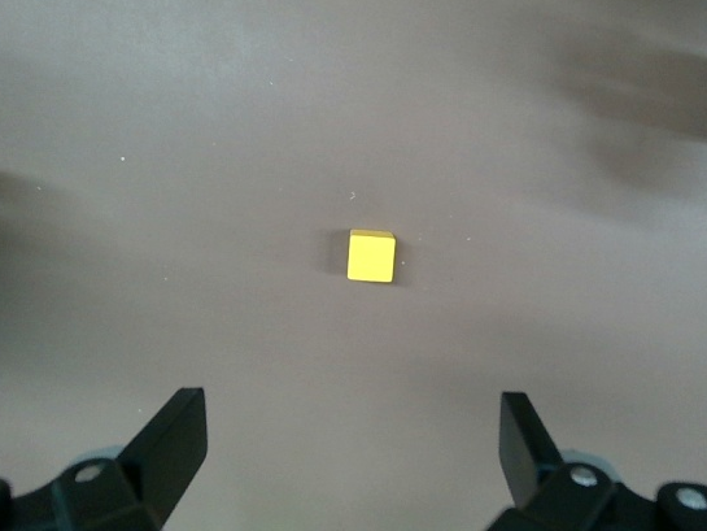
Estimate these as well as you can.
Looking at the picture, what's the actual width of the block at (370, 257)? No need to be exact. Answer: 0.05 metres
What is the distance between the camera and the block at (370, 257)? No need to be exact. Answer: 0.55 metres
